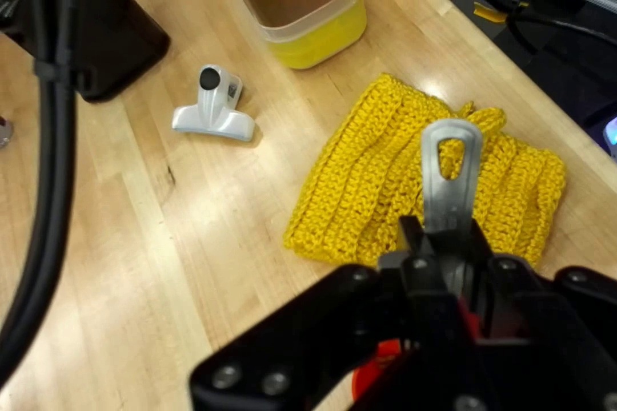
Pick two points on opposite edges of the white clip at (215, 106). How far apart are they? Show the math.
Actual span ≈ 6.5 cm
Opposite edges: (211, 134), (221, 68)
Apparent span = √((221 - 211)² + (134 - 68)²) = 67 px
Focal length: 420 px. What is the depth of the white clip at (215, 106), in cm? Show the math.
Depth = focal length · actual span / apparent span = 420 · 6.5 / 67 = 40.7 cm
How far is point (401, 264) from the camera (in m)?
0.136
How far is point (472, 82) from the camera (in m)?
0.397
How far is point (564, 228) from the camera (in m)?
0.329
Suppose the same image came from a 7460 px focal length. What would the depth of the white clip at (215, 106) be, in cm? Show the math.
Depth = focal length · actual span / apparent span = 7460 · 6.5 / 67 = 723.7 cm
